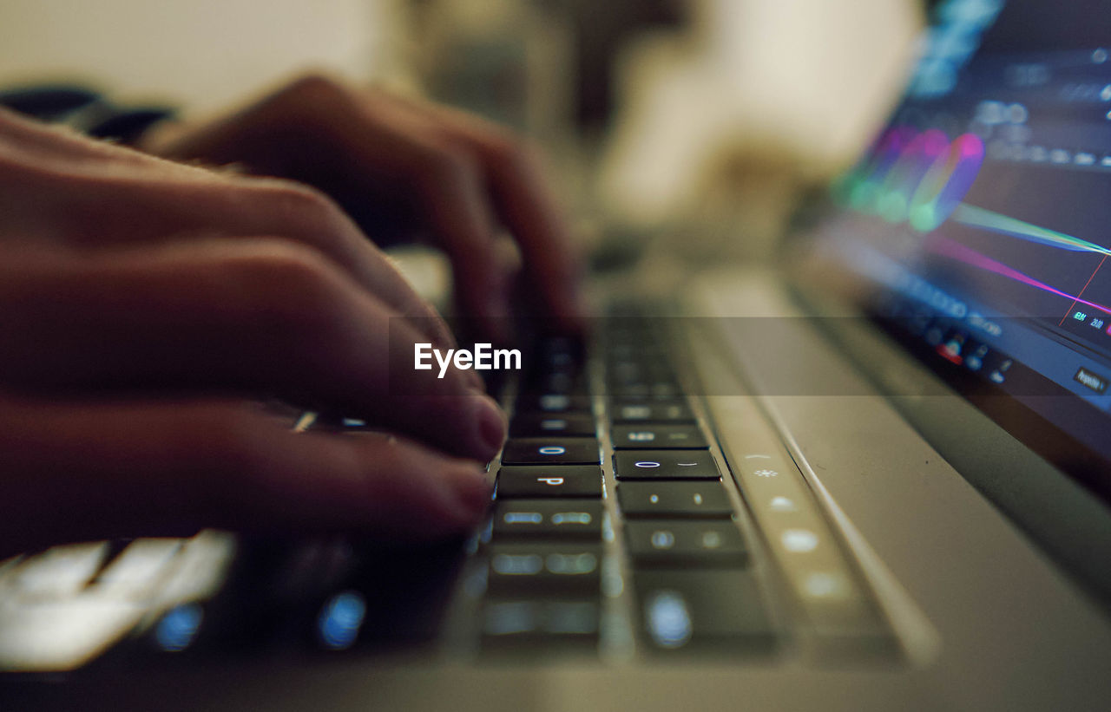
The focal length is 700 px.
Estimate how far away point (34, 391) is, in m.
0.17
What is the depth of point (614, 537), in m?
0.19
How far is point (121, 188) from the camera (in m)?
0.19
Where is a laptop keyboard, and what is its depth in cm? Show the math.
Position in the image: (607, 535)
Endpoints: (560, 339), (654, 649)
Size in the image = √((654 − 560)² + (649 − 339)²) = 324 px
Physical size ≈ 9.0 cm
Distance = focal length × physical size / size in the image = 700 × 9.0 / 324 = 19.4 cm
